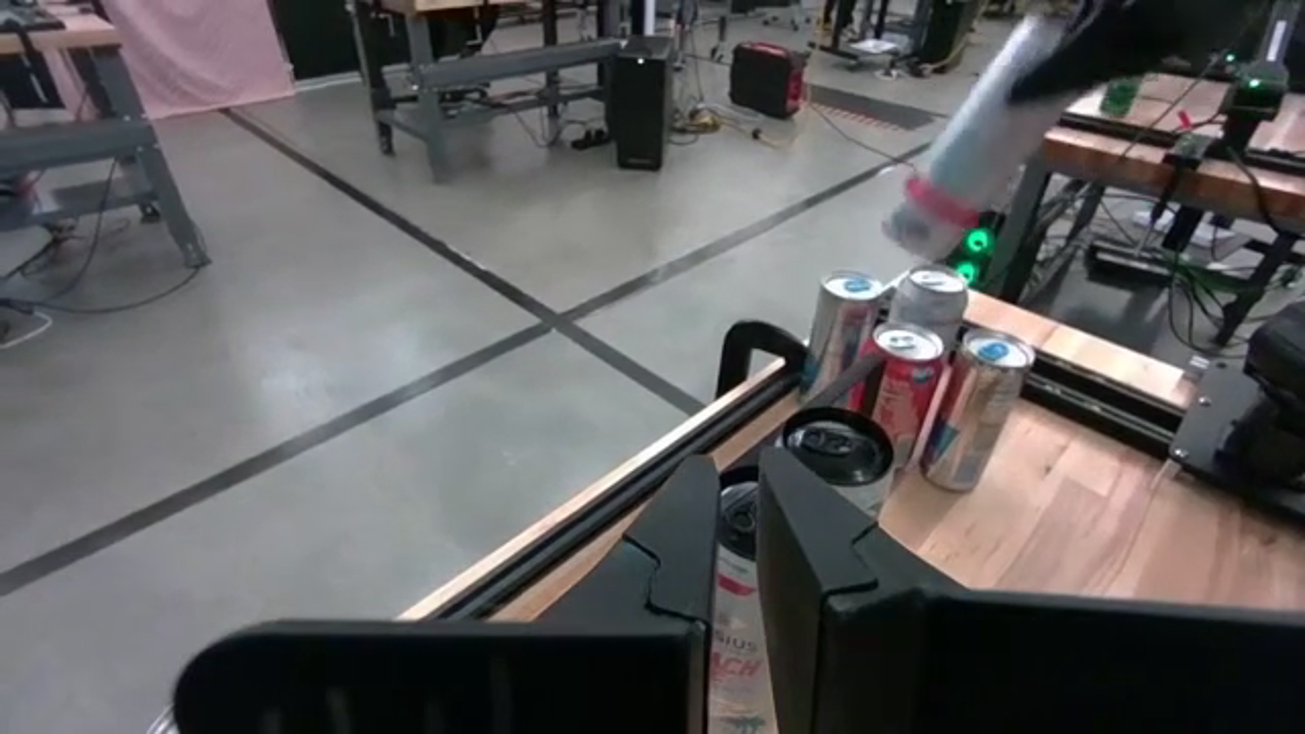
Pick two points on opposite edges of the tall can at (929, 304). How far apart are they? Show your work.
Physical size ≈ 5.8 cm
Endpoints: (896, 293), (962, 315)
Size in the image = √((962 - 896)² + (315 - 293)²) = 70 px
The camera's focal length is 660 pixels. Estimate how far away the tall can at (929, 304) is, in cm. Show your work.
Distance = focal length × physical size / size in the image = 660 × 5.8 / 70 = 54.7 cm
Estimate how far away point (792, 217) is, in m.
3.201
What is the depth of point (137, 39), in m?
3.595
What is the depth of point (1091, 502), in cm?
56.8
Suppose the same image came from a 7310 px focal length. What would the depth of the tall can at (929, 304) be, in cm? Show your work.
Distance = focal length × physical size / size in the image = 7310 × 5.8 / 70 = 605.7 cm
